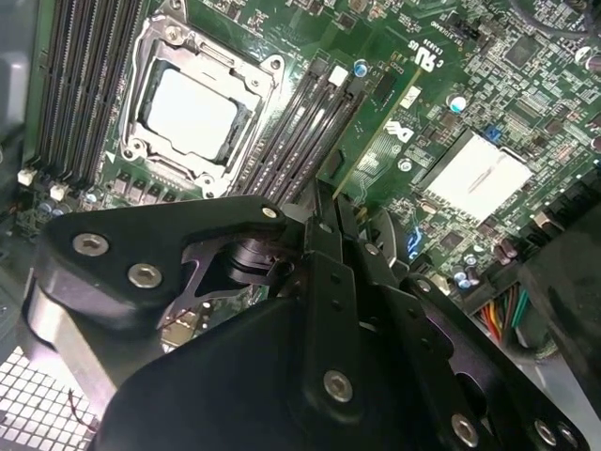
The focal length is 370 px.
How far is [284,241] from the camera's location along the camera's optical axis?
0.380 ft

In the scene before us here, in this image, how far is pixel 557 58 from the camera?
0.182m

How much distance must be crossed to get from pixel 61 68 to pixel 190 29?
8.0cm

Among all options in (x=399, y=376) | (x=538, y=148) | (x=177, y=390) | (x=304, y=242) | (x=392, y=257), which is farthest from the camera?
(x=538, y=148)

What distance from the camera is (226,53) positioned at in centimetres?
18.9

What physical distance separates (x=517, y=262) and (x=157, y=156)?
0.238m

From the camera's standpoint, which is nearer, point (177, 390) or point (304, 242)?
point (177, 390)

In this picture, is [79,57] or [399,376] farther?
[79,57]

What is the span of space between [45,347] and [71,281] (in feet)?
0.072

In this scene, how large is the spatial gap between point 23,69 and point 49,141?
0.140 feet

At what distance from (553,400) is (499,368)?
150mm

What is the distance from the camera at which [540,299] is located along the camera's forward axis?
8.05 inches

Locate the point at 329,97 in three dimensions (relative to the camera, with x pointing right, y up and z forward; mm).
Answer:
(16, 68, 199)

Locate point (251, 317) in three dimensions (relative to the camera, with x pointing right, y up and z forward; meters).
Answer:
(-0.010, -0.020, 0.078)

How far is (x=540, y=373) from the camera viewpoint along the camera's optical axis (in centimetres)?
21.2

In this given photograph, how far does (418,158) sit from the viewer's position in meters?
0.218

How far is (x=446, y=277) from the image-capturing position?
0.878 ft

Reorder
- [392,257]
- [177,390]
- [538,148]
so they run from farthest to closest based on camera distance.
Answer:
[538,148]
[392,257]
[177,390]

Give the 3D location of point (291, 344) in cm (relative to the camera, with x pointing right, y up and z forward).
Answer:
(-0.2, -2.4, 7.4)

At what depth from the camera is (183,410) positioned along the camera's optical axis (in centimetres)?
5.5

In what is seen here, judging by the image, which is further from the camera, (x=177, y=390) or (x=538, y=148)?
(x=538, y=148)

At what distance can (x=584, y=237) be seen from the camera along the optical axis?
0.196 metres

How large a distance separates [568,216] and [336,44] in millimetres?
171
